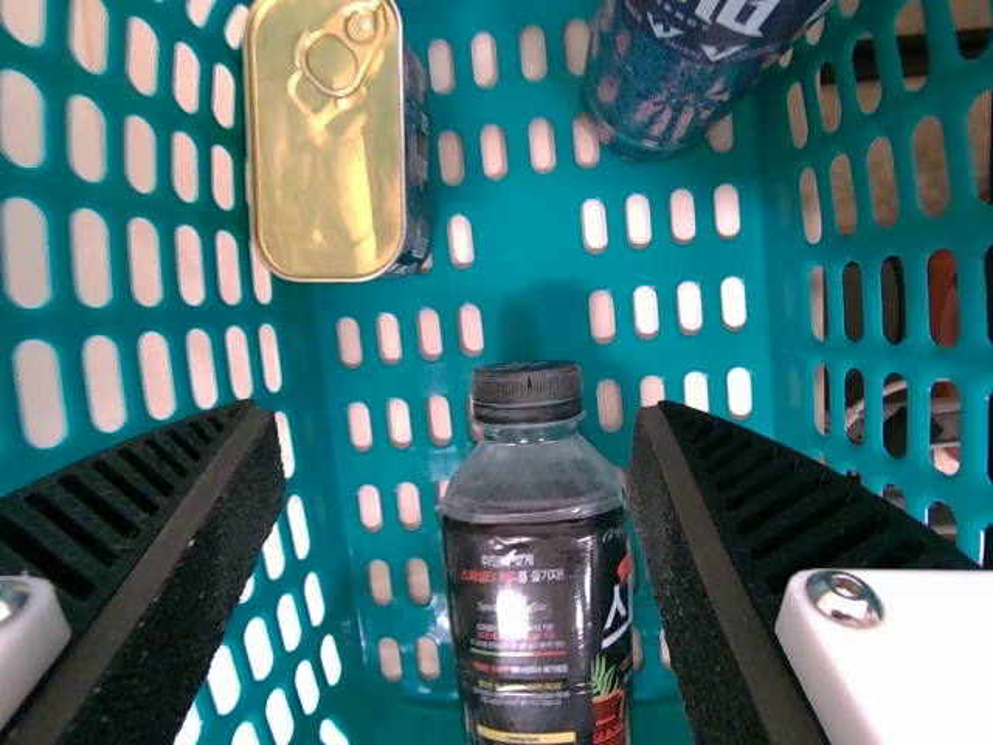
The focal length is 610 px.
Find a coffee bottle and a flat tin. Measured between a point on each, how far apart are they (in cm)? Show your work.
Coffee bottle: at (537, 596), depth ≈ 19.4 cm
Flat tin: at (325, 140), depth ≈ 20.7 cm
Offset across the image ≈ 16.8 cm
Depth offset = 20.7 - 19.4 = 1.3 cm
Total distance = sqrt(offset across the image^2 + depth offset^2) = sqrt(16.8^2 + 1.3^2) = 16.9 cm
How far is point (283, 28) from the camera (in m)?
0.205
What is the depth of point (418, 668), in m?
0.278
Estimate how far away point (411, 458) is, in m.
0.267
